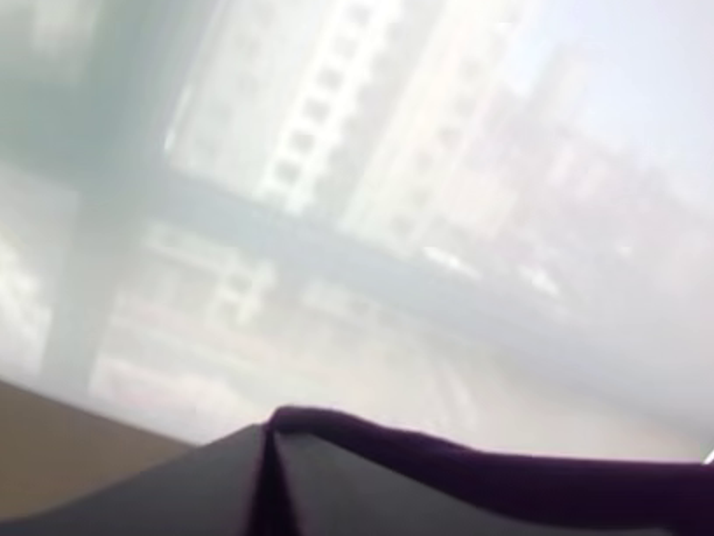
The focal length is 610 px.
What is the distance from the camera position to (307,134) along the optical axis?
0.770m

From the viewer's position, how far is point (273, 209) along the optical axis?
811 millimetres

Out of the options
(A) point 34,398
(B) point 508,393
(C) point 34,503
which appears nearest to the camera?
(C) point 34,503

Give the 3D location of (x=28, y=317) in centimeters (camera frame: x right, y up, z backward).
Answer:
(-49.1, -7.5, -81.2)

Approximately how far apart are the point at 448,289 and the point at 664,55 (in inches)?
19.63

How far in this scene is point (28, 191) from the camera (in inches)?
28.67

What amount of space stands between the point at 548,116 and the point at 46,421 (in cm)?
76.2

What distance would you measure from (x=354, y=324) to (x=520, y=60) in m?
0.458

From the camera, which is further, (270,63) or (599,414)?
(599,414)

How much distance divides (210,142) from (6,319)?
42.4 centimetres

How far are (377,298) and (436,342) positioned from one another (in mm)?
133

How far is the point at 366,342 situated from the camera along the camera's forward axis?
3.077 ft

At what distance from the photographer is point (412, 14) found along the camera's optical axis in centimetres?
72.4

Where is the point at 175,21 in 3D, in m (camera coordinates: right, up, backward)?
(-0.214, 0.304, -0.674)

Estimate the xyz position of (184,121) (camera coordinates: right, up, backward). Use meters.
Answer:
(-0.216, 0.188, -0.731)

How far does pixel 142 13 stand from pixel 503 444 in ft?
3.066

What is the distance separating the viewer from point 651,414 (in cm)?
109.2

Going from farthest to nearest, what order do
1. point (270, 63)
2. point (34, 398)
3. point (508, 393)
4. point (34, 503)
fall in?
point (508, 393)
point (270, 63)
point (34, 398)
point (34, 503)

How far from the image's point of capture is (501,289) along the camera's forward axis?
3.067 feet

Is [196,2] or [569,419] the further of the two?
[569,419]

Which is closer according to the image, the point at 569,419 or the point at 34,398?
the point at 34,398

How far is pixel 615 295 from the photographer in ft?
3.178

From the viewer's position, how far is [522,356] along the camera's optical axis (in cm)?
99.9
